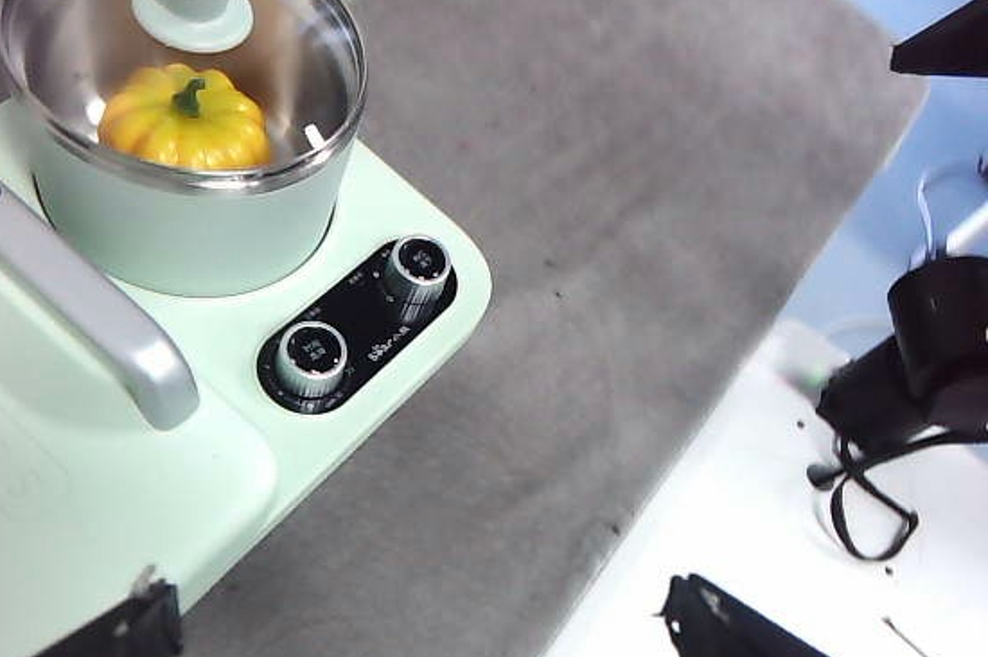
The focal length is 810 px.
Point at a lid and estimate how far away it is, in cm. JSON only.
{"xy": [72, 35], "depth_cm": 35.7}
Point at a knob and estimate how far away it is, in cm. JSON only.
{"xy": [311, 361], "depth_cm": 39.1}
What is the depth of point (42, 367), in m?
0.340
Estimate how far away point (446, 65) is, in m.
0.615
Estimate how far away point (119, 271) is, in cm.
39.7
